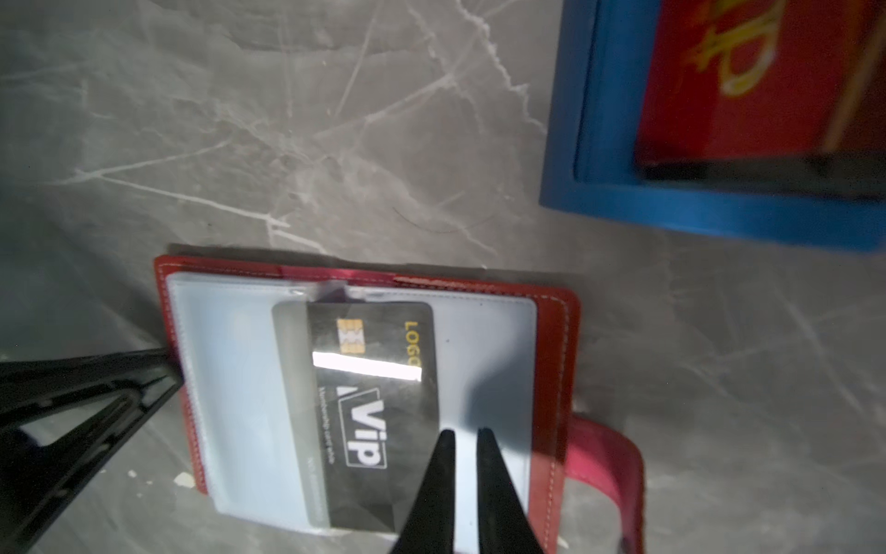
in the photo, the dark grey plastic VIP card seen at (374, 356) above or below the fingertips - Above.
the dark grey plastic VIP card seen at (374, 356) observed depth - 11 cm.
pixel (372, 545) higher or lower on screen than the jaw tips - Lower.
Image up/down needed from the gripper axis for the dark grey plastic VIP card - Up.
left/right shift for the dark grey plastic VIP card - 3 cm to the left.
